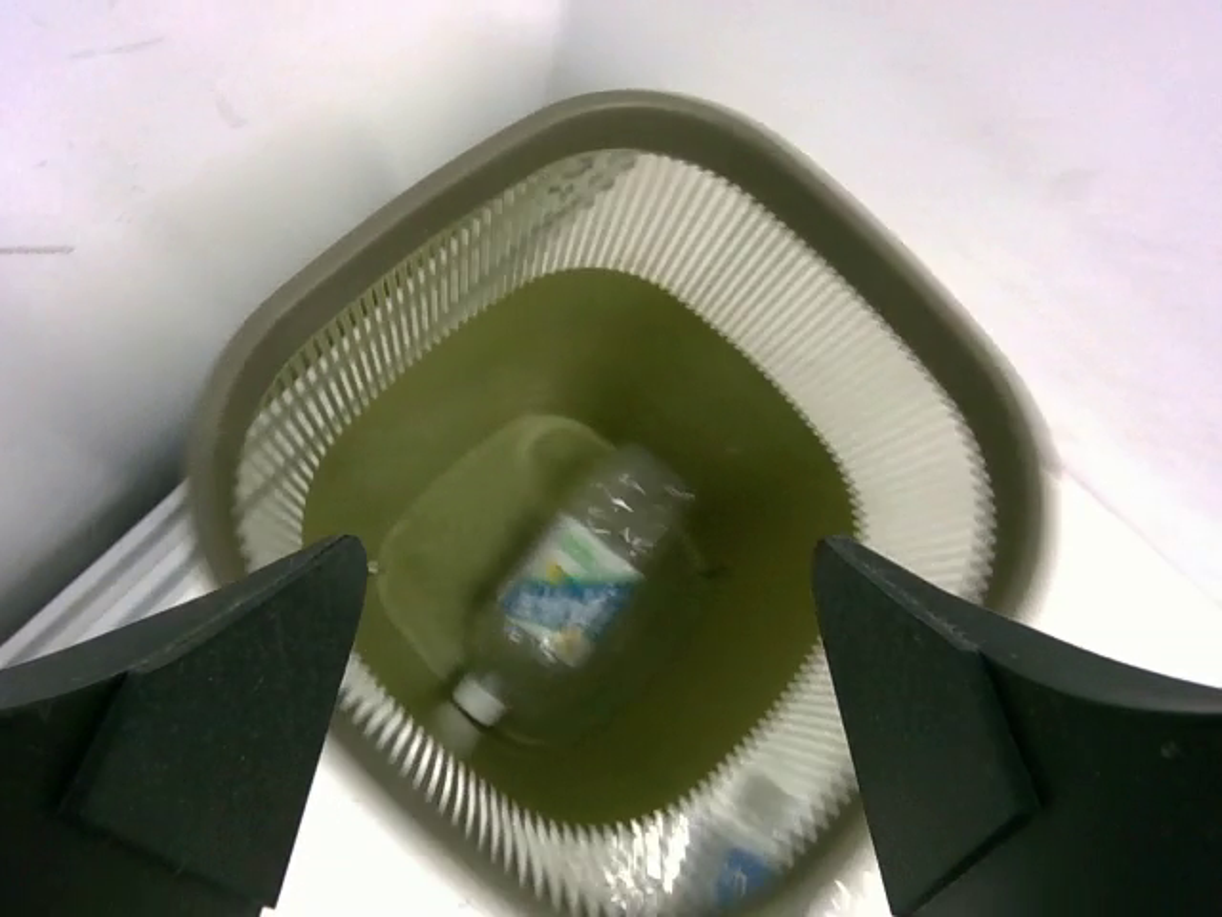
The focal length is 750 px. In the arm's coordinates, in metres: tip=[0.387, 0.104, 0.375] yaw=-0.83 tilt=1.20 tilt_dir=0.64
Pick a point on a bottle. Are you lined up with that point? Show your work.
Bottle: at (516, 688)
Where the gripper would land if lowered straight down: (474, 660)
Error right in the image ≈ 0.028 m
Error up in the image ≈ -0.019 m
Image right, in the arm's axes = (cos(yaw), sin(yaw)) = (cos(-0.83), sin(-0.83)) = (0.675, -0.738)
Image up, in the arm's axes = (-sin(yaw), cos(yaw)) = (0.738, 0.675)
Move = error right * image right + error up * image up = 0.028 * (0.675, -0.738) + (-0.019) * (0.738, 0.675) = (0.005, -0.033) m
New position = tip + move = (0.387, 0.104) + (0.005, -0.033) = (0.392, 0.071) m
Length of the move = sqrt(0.005^2 + (-0.033)^2) = 0.033 m
Lined up (within 0.02 m)? 0.033 >= 0.02, so no
